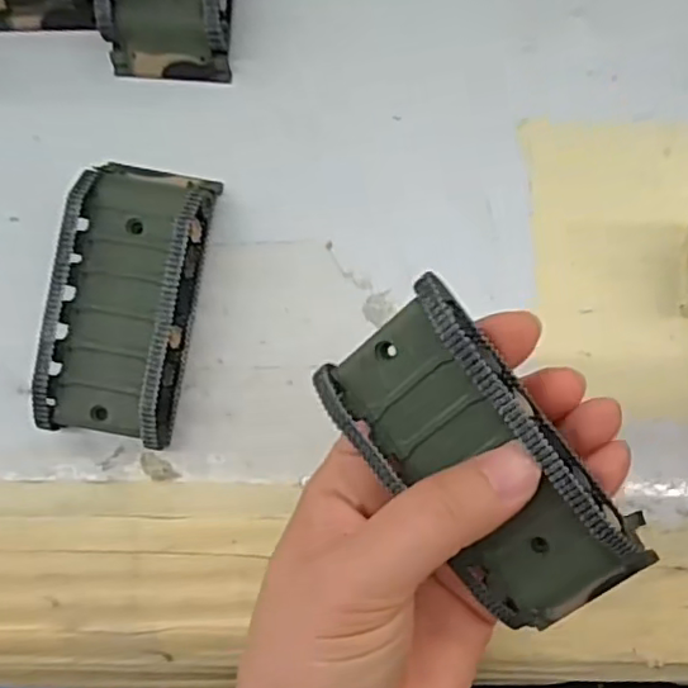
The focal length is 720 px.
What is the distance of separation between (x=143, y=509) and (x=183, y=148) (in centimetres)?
13.3

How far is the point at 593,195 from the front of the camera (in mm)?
263

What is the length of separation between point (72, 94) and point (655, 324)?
0.753 feet

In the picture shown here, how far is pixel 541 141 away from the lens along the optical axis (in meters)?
0.272

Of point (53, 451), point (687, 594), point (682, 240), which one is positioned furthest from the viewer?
point (53, 451)

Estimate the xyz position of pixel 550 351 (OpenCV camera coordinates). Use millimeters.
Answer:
(75, 3, 254)

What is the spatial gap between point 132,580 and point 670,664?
19.1 cm

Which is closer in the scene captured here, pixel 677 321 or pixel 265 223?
pixel 677 321

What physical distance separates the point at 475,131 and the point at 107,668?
23.4 centimetres

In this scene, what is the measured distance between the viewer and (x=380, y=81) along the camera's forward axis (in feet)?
0.948

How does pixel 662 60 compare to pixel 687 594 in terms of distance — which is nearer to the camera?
pixel 687 594

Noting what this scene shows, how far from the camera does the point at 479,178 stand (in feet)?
0.901

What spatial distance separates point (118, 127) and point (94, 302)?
6.8 cm

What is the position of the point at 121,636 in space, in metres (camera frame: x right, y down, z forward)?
(-0.075, 0.103, 0.257)

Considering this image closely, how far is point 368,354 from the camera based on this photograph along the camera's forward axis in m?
0.197

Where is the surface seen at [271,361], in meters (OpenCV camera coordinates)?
(-0.023, 0.008, 0.274)

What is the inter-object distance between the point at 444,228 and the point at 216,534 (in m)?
0.137

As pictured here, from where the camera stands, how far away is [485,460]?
0.581ft

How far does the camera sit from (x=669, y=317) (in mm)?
249

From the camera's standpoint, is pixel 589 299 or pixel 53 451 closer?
pixel 589 299

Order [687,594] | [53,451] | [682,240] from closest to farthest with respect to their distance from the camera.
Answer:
1. [687,594]
2. [682,240]
3. [53,451]

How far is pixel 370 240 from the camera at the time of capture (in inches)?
10.94

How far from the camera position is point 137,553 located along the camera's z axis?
10.35 inches
